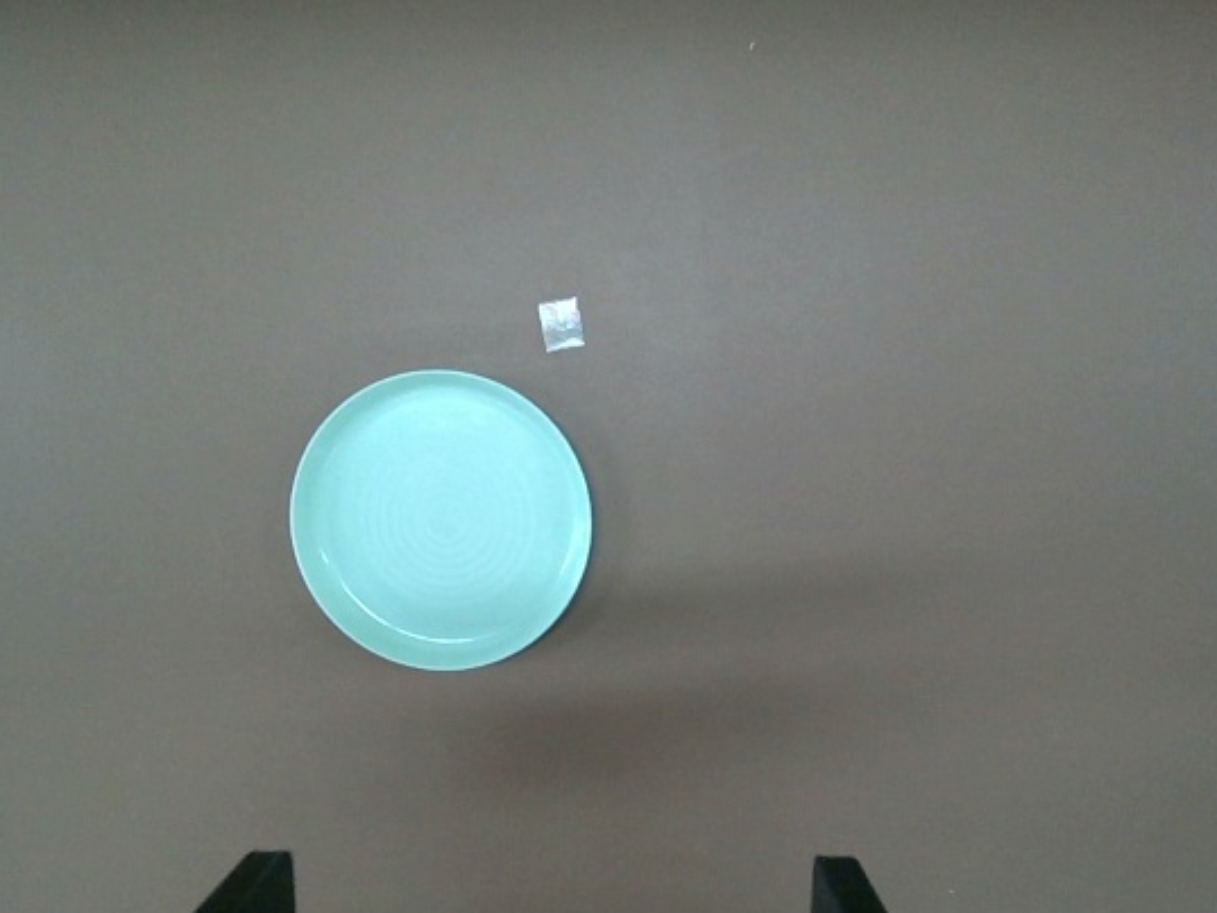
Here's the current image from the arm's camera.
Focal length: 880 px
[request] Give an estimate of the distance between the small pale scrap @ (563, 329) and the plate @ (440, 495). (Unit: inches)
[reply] Measured in 3D, the distance from the small pale scrap @ (563, 329) to the plate @ (440, 495) is 5.0in.
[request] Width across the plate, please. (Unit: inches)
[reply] The real-world width of the plate is close to 7.2in.
